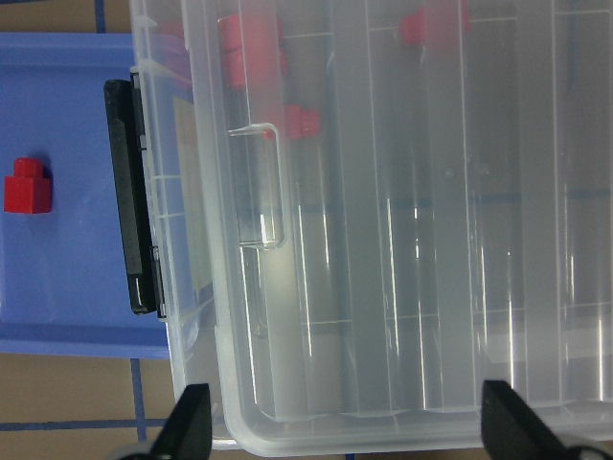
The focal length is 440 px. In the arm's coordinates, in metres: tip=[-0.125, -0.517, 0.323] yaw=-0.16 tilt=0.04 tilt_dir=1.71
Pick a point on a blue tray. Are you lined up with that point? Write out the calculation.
Blue tray: pixel (64, 304)
Going straight down, the gripper lands at: (327, 264)
Offset right in the image ≈ -0.294 m
Offset up in the image ≈ -0.039 m
Image right, in the arm's axes = (cos(yaw), sin(yaw)) = (cos(-0.16), sin(-0.16)) = (0.987, -0.159)
Image up, in the arm's axes = (-sin(yaw), cos(yaw)) = (0.159, 0.987)
Move = offset right × image right + offset up × image up = -0.294 × (0.987, -0.159) + (-0.039) × (0.159, 0.987) = (-0.296, 0.008) m
Target = tip + move = (-0.125, -0.517) + (-0.296, 0.008) = (-0.421, -0.509) m
Length of the move = √((-0.296)² + 0.008²) = 0.296 m
Lined up (within 0.02 m)? 0.296 ≥ 0.02, so no
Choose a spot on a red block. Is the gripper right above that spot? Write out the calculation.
Red block: pixel (26, 187)
Going straight down, the gripper lands at: (327, 264)
Offset right in the image ≈ -0.304 m
Offset up in the image ≈ 0.090 m
Image right, in the arm's axes = (cos(yaw), sin(yaw)) = (cos(-0.16), sin(-0.16)) = (0.987, -0.159)
Image up, in the arm's axes = (-sin(yaw), cos(yaw)) = (0.159, 0.987)
Move = offset right × image right + offset up × image up = -0.304 × (0.987, -0.159) + 0.090 × (0.159, 0.987) = (-0.286, 0.137) m
Target = tip + move = (-0.125, -0.517) + (-0.286, 0.137) = (-0.411, -0.380) m
Length of the move = √((-0.286)² + 0.137²) = 0.317 m
Lined up (within 0.02 m)? 0.317 ≥ 0.02, so no
